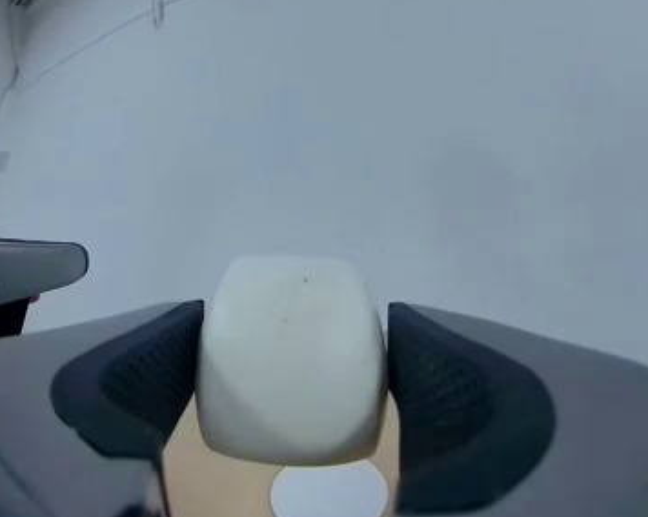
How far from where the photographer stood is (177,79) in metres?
0.808

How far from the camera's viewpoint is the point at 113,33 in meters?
0.828

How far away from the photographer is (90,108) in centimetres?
91.9

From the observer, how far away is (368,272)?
2.636 ft

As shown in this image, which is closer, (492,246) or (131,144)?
(492,246)

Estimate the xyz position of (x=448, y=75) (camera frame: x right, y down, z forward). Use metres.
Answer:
(0.382, -0.508, 0.651)

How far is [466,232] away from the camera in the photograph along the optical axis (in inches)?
28.78

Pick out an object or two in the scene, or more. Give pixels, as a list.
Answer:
- white round disc [328, 501]

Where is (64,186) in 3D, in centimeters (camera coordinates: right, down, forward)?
(-130.0, -27.1, 102.2)

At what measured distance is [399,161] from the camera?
2.389ft

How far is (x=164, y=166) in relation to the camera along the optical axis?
87.6 centimetres

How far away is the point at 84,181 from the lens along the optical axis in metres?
0.982

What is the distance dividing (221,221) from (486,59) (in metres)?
0.985

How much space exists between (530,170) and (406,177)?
36.5 cm

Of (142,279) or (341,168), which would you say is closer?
(341,168)

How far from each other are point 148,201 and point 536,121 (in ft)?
4.386

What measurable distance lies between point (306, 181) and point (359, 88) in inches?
12.82

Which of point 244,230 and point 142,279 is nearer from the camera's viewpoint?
point 244,230
